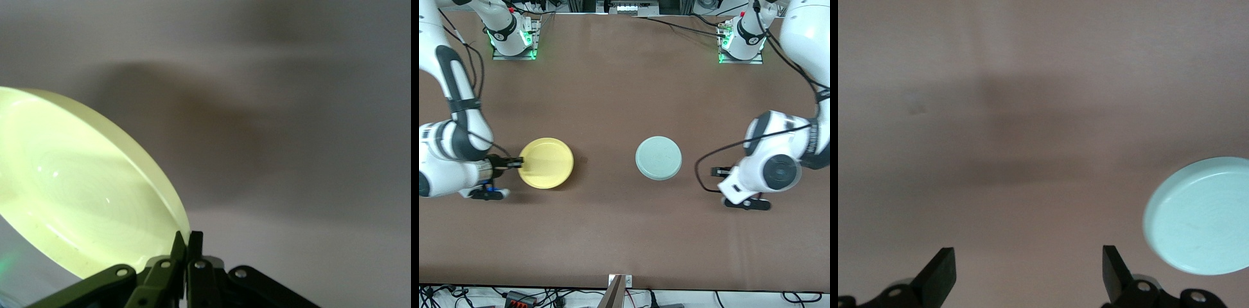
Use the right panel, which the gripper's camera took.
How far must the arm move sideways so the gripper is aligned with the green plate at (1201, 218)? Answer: 213mm to the right
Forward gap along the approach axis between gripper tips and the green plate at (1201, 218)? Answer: about 156mm
